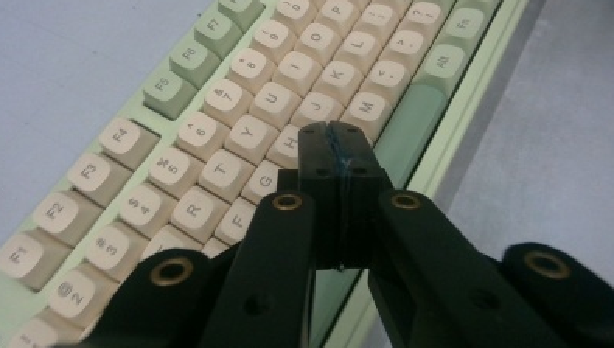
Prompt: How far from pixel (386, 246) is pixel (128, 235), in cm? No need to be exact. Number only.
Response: 10

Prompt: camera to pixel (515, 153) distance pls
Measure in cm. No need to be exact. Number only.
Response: 15

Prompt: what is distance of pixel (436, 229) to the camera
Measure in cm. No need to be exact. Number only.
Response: 7

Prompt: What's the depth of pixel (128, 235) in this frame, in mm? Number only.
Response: 127

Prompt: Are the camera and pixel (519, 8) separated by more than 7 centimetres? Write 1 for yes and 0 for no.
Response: 1

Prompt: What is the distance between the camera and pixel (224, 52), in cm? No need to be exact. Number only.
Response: 16

